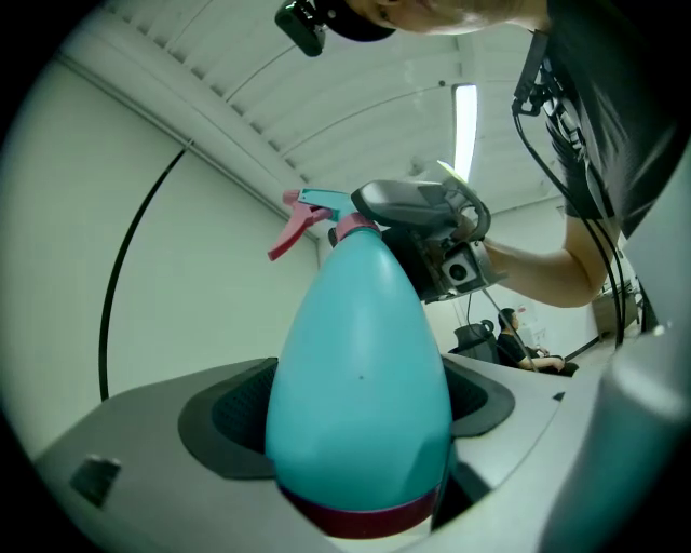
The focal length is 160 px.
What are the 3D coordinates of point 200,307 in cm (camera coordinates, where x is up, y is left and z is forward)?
(-16.9, 85.2, 73.0)

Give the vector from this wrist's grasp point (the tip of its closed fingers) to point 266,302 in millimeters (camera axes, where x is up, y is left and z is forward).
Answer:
(-146, 669, 1082)

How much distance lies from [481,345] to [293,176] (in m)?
2.405

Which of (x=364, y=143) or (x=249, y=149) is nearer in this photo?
(x=249, y=149)

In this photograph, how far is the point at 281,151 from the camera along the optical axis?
1305 mm

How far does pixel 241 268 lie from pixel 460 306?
250.0cm

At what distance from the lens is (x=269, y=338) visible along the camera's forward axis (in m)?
1.118

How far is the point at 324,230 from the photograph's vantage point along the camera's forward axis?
2.140 m

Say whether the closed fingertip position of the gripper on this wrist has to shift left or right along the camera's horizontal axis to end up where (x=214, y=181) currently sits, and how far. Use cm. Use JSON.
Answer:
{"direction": "left", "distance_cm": 106.0}

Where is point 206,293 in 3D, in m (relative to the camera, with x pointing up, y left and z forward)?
(-0.093, 0.854, 0.787)

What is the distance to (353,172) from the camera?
5.491 feet

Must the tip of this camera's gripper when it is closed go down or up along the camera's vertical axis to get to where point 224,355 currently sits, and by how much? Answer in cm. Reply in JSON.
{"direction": "down", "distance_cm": 40.9}

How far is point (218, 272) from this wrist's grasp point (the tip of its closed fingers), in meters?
1.163

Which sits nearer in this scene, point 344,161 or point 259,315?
point 259,315

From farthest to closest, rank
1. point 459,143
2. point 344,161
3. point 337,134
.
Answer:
point 344,161
point 337,134
point 459,143

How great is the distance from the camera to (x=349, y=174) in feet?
5.558

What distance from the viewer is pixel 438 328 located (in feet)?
6.064

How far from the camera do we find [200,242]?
2.639 feet

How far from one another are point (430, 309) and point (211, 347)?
2234mm

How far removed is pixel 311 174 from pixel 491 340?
8.125 feet

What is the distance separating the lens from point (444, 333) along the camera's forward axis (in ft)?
5.911

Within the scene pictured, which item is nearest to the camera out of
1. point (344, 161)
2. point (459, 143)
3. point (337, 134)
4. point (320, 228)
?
point (459, 143)

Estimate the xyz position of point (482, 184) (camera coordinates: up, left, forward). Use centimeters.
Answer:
(131.0, -184.0, 173.5)

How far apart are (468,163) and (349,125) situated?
1.162 meters

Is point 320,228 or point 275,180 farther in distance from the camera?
point 320,228

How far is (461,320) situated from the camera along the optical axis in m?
1.845

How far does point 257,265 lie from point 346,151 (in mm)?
1393
